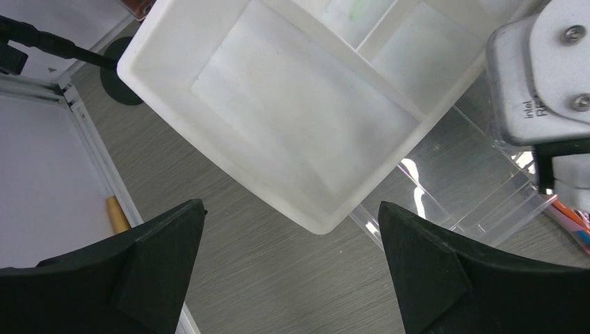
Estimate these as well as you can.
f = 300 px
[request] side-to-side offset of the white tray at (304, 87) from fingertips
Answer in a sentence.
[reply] With respect to the gripper tips, the lateral displacement of the white tray at (304, 87) is 0.4 in right.
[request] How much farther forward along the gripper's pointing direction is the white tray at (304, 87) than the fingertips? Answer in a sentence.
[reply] The gripper's remaining advance to be level with the white tray at (304, 87) is 4.0 in.
